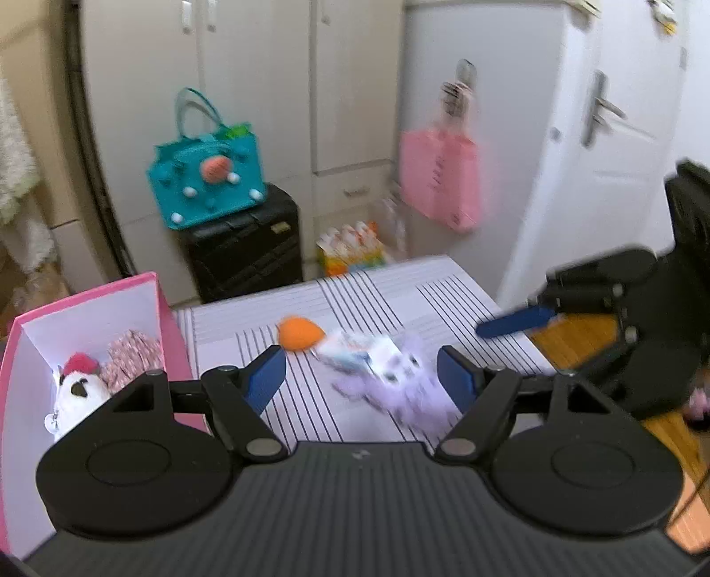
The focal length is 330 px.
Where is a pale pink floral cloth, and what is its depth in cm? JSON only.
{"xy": [134, 353], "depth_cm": 25.8}
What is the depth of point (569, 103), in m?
0.587
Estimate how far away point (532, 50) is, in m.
0.569
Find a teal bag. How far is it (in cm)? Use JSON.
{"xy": [208, 177], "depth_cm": 71.8}
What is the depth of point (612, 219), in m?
0.961
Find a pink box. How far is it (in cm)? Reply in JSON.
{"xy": [80, 323], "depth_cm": 26.2}
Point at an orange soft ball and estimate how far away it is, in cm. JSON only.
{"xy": [299, 333], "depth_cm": 34.5}
